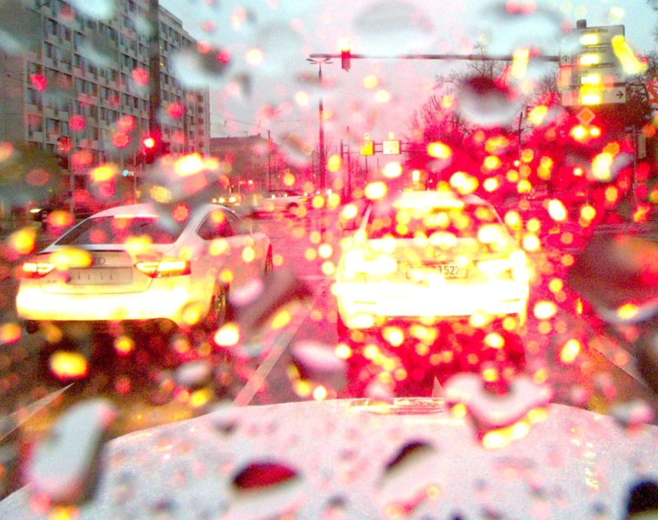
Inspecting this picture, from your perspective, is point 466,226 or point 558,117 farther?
point 558,117

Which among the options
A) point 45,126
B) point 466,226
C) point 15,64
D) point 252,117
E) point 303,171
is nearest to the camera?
point 466,226

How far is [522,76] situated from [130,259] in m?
13.5

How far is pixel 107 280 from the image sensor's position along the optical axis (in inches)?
218

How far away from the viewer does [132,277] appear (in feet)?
18.1

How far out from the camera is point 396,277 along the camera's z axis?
5.00 m

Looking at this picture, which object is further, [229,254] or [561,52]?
[561,52]

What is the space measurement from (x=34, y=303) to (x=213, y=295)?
1.54 meters

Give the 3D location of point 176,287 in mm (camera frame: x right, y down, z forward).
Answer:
(-1387, 220, 5590)

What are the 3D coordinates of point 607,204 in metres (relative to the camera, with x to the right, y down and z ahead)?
(17.57, -3.43, 34.15)

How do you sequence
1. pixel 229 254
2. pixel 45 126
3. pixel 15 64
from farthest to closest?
pixel 45 126 > pixel 15 64 > pixel 229 254

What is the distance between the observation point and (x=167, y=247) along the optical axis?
560 centimetres

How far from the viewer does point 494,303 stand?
4886mm

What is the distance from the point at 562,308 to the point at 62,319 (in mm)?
4348

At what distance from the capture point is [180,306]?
5560mm

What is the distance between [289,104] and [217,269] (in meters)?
44.0

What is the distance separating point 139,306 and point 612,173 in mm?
78640

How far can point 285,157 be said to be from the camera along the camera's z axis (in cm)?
4896

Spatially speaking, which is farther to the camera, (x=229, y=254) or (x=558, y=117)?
(x=558, y=117)

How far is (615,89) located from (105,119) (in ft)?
244

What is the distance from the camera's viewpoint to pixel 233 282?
21.5ft

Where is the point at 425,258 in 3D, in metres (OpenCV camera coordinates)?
(0.86, -0.02, 4.98)

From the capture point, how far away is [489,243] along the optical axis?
4.90 meters
